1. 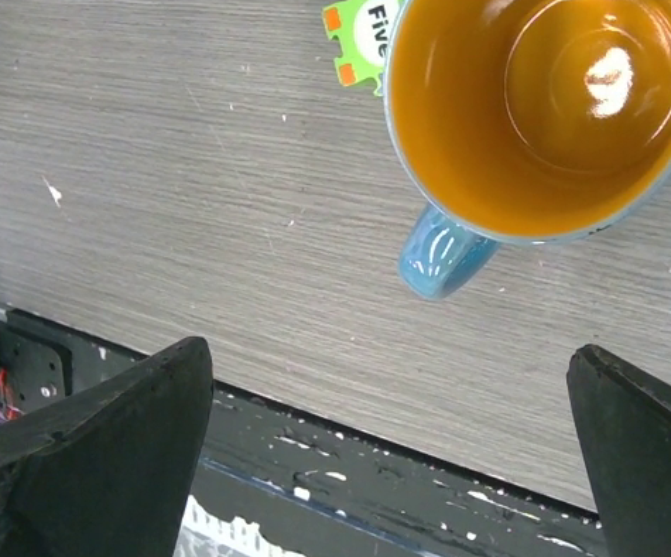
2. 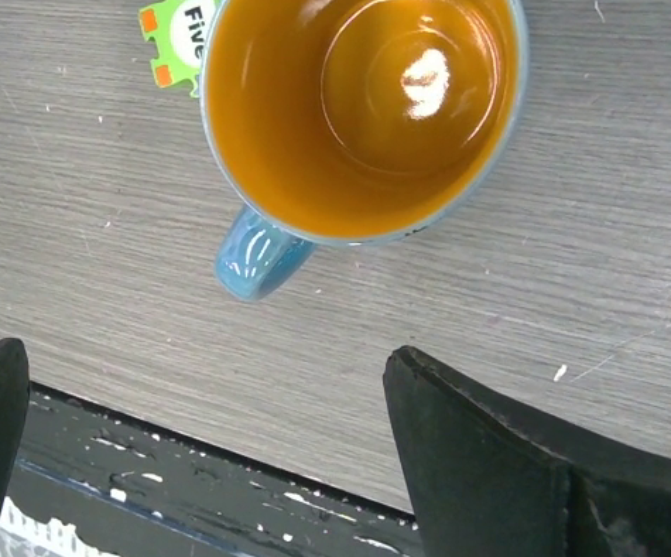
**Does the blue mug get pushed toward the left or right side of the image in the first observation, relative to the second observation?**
right

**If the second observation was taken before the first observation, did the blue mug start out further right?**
no

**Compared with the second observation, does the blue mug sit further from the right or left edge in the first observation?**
left

